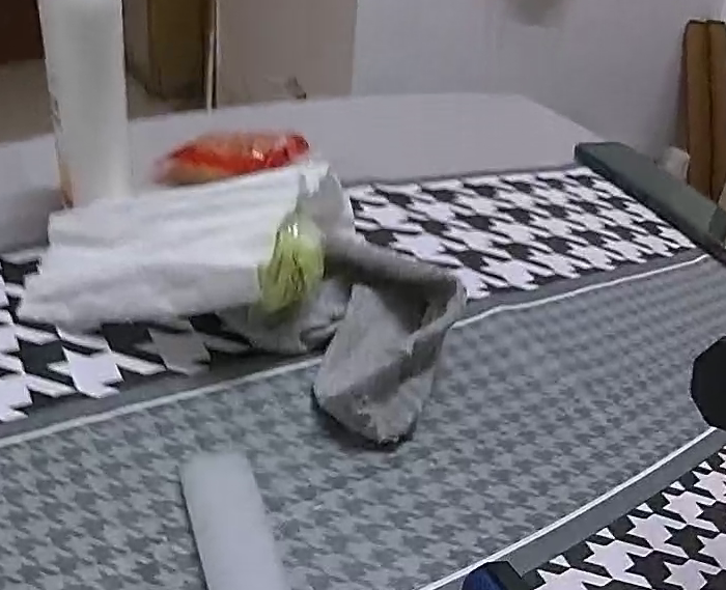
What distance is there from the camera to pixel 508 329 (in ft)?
0.949

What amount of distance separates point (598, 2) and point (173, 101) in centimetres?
180.7

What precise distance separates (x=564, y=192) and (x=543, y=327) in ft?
0.592

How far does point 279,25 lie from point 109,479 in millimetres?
1612

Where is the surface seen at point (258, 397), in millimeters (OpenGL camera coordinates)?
(-38, -38, -229)

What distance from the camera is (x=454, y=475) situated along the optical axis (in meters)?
0.215

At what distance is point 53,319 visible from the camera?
9.47 inches

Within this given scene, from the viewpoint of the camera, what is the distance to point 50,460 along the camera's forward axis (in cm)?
18.8

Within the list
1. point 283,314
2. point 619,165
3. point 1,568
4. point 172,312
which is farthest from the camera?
point 619,165

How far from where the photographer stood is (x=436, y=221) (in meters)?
0.364

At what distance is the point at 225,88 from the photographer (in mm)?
1999

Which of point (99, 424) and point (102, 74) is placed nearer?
point (99, 424)

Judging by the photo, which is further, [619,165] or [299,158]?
[619,165]

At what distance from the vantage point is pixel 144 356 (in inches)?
9.34

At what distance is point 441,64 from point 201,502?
4.775 ft

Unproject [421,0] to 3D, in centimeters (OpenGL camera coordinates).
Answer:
(16.6, 66.6, -134.9)

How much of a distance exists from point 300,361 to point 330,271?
0.045 meters

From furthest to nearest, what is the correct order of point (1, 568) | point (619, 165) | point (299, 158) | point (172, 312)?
point (619, 165)
point (299, 158)
point (172, 312)
point (1, 568)

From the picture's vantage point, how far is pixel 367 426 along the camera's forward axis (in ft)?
0.700

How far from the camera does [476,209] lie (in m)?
0.387

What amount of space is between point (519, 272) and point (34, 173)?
0.292 meters

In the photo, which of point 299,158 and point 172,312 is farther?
point 299,158

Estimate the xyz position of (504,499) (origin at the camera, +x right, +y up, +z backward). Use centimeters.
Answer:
(5.1, -6.7, -20.9)
